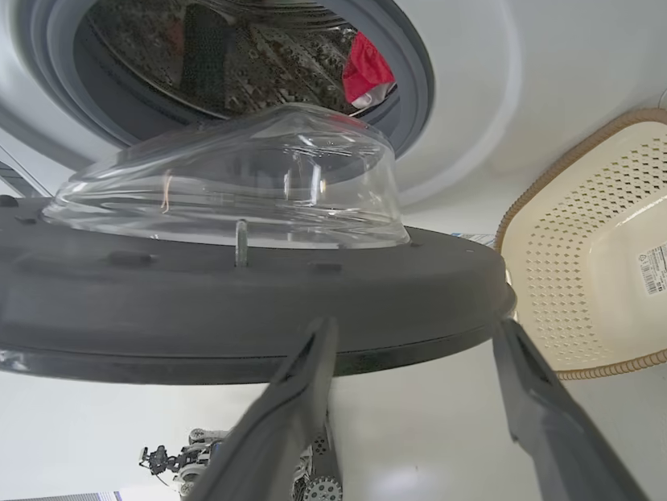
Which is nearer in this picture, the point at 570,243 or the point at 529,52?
the point at 529,52

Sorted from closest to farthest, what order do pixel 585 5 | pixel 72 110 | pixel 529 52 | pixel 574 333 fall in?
pixel 585 5 → pixel 529 52 → pixel 72 110 → pixel 574 333

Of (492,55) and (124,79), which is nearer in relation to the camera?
(492,55)

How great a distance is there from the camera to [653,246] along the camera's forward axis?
0.426m

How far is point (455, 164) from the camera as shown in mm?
438

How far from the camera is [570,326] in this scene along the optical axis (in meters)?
0.465

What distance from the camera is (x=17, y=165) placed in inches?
17.25

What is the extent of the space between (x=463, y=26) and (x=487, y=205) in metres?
0.334

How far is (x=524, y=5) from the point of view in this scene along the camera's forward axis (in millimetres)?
235

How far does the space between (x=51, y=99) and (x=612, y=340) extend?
2.101 ft

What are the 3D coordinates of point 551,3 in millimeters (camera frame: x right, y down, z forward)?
(134, -154, 228)

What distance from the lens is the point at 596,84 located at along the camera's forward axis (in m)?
0.290

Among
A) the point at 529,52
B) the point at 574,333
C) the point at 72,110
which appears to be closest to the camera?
the point at 529,52

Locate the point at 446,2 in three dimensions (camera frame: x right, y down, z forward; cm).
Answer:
(7.1, -15.6, 24.3)

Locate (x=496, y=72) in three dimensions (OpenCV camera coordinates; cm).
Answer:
(12.6, -13.9, 29.4)

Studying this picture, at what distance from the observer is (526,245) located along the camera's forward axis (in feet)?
1.627

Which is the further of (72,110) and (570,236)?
(570,236)

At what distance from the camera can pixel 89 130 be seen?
0.387 metres

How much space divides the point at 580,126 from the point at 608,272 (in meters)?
0.253

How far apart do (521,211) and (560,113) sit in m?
0.170

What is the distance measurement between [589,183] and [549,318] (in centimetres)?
17.7

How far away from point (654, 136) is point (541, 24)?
0.187m

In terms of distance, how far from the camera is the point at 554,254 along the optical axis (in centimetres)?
49.4
